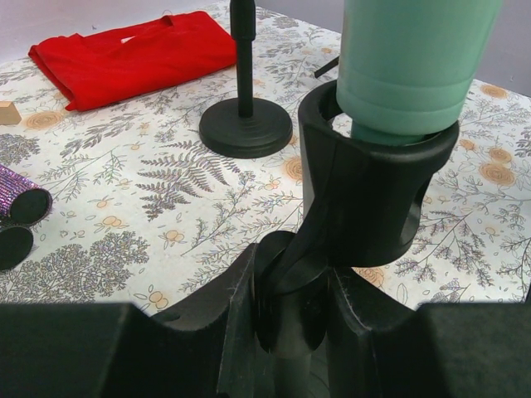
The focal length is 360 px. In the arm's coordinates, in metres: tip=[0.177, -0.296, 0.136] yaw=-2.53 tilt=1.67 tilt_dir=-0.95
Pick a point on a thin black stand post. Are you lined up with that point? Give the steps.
Thin black stand post: at (244, 123)
Going straight down, the gripper lands at: (293, 247)
Gap right in the image ≈ -0.054 m
Gap up in the image ≈ 0.261 m
Image right, in the arm's axes = (cos(yaw), sin(yaw)) = (cos(-2.53), sin(-2.53)) = (-0.819, -0.574)
Image up, in the arm's axes = (-sin(yaw), cos(yaw)) = (0.574, -0.819)
Move = gap right · image right + gap up · image up = -0.054 · (-0.819, -0.574) + 0.261 · (0.574, -0.819) = (0.194, -0.183) m
New position = tip + move = (0.177, -0.296) + (0.194, -0.183) = (0.371, -0.479) m
Length of the move = √(0.194² + (-0.183)²) = 0.267 m
Lined up (within 0.02 m)? 0.267 ≥ 0.02, so no
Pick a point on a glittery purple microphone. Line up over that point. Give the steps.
Glittery purple microphone: at (0, 188)
Going straight down, the gripper lands at: (293, 247)
Gap right in the image ≈ -0.239 m
Gap up in the image ≈ 0.122 m
Image right, in the arm's axes = (cos(yaw), sin(yaw)) = (cos(-2.53), sin(-2.53)) = (-0.819, -0.574)
Image up, in the arm's axes = (-sin(yaw), cos(yaw)) = (0.574, -0.819)
Move = gap right · image right + gap up · image up = -0.239 · (-0.819, -0.574) + 0.122 · (0.574, -0.819) = (0.266, 0.037) m
New position = tip + move = (0.177, -0.296) + (0.266, 0.037) = (0.443, -0.259) m
Length of the move = √(0.266² + 0.037²) = 0.269 m
Lined up to begin with (within 0.02 m)? 0.269 ≥ 0.02, so no
